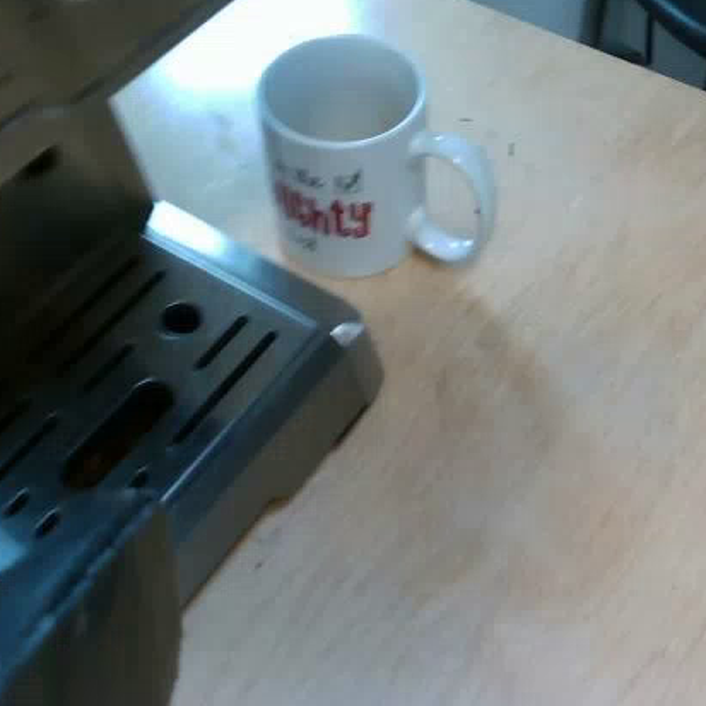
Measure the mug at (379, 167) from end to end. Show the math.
Physical size ≈ 11.6 cm
Endpoints: (359, 36), (394, 265)
Size in the image = √((394 − 359)² + (265 − 36)²) = 232 px
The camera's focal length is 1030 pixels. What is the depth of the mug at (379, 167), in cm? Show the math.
Depth = focal length × physical size ÷ size in the image = 1030 × 11.6 ÷ 232 = 51.5 cm
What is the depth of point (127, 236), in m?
0.47
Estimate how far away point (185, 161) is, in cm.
58.7
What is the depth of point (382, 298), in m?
0.53
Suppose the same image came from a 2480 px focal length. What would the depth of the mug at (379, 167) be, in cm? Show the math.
Depth = focal length × physical size ÷ size in the image = 2480 × 11.6 ÷ 232 = 124.0 cm
